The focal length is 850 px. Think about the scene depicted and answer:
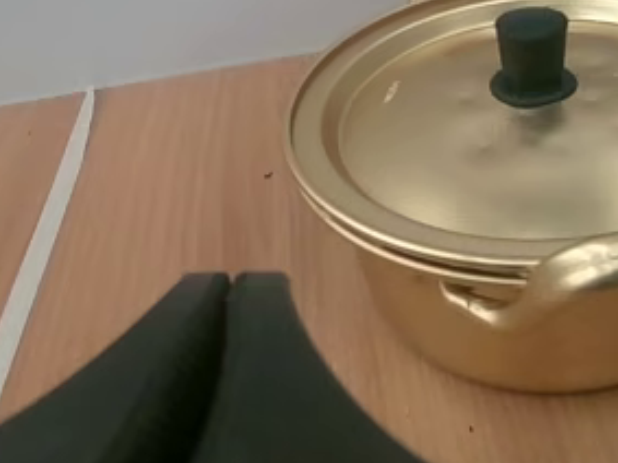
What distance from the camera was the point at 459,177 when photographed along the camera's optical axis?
0.839ft

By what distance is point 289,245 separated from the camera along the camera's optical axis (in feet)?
1.182

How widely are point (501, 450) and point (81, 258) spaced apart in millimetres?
202

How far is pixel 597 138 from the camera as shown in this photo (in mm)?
252

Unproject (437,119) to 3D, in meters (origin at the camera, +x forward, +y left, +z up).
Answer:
(0.280, -0.043, 0.037)

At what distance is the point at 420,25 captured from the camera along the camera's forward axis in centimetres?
33.3

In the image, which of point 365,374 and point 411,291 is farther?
point 365,374

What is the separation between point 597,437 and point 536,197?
0.255 feet

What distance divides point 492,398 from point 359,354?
50 mm

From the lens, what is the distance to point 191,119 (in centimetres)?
46.0

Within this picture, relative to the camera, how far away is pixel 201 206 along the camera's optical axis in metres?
0.395

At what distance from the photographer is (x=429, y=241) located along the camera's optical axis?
0.236 m

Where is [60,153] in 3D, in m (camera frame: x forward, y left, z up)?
(0.455, 0.132, 0.042)

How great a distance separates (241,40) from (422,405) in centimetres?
27.5

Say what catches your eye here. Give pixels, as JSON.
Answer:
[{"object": "pot", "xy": [579, 311]}]

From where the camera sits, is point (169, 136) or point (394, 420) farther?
point (169, 136)

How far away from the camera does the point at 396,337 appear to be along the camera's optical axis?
310mm

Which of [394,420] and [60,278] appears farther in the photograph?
[60,278]
